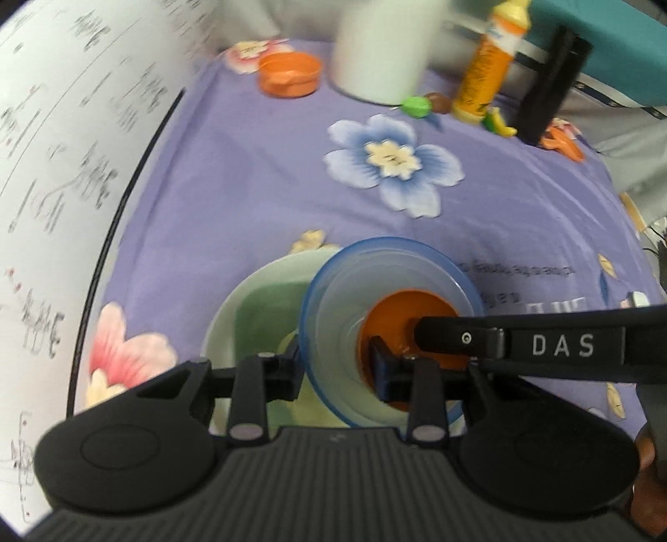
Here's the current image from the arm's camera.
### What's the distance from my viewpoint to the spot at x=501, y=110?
approx. 46.2 centimetres

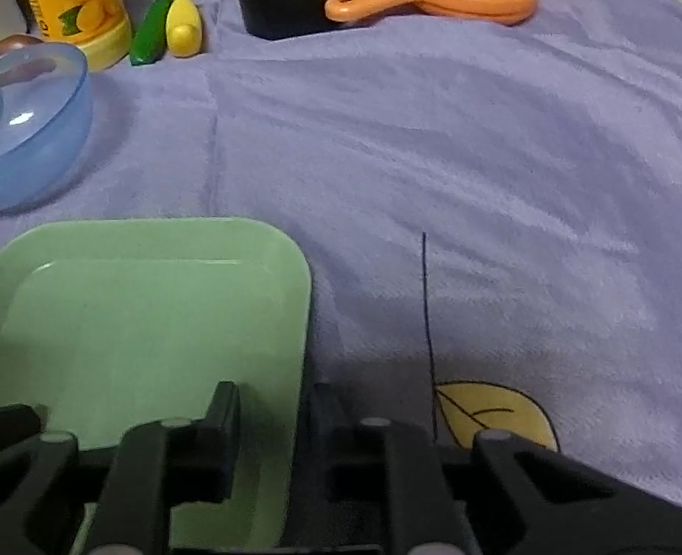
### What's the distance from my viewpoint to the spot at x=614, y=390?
approx. 16.6 centimetres

